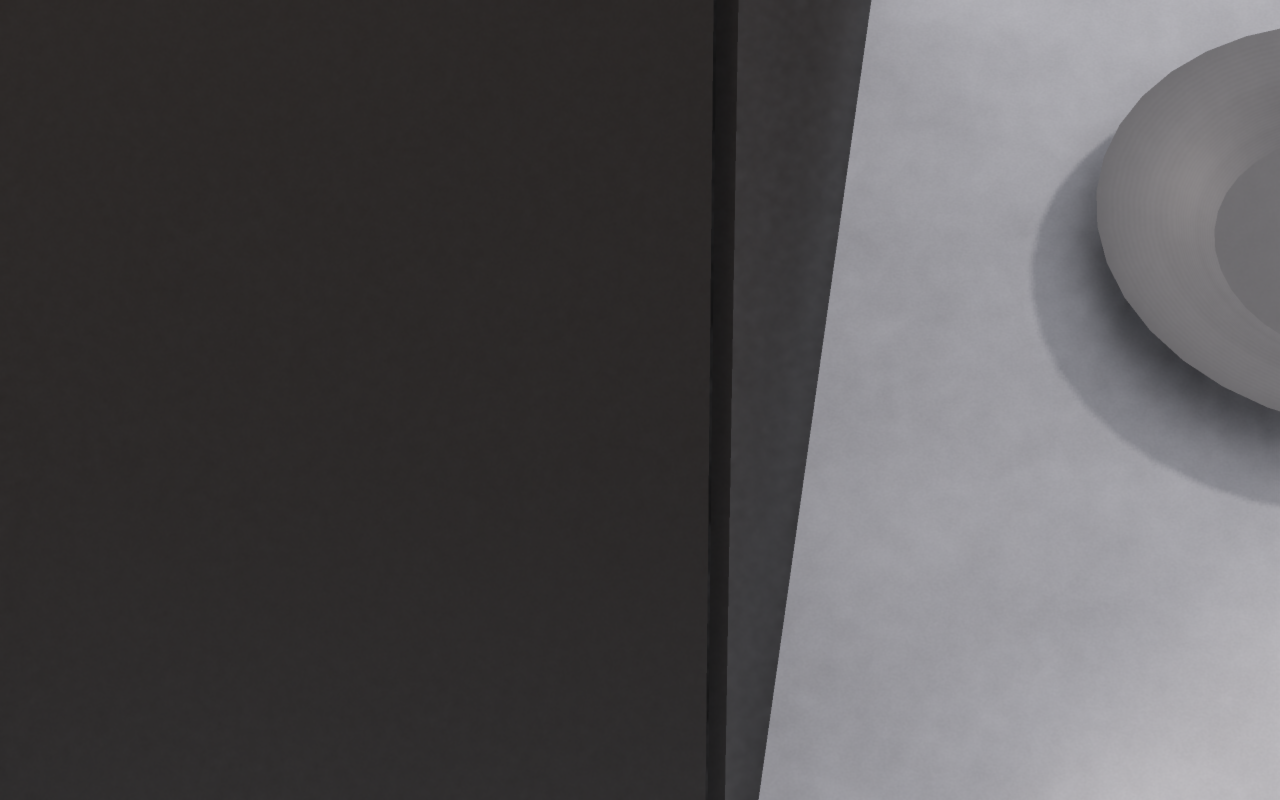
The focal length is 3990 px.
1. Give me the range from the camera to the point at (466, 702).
about 78.5 cm
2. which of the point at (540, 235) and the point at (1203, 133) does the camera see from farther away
the point at (1203, 133)
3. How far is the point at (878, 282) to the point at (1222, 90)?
about 11.0 cm
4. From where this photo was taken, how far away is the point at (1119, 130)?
about 105.2 cm
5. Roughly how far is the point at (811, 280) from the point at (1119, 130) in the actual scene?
about 14.9 cm
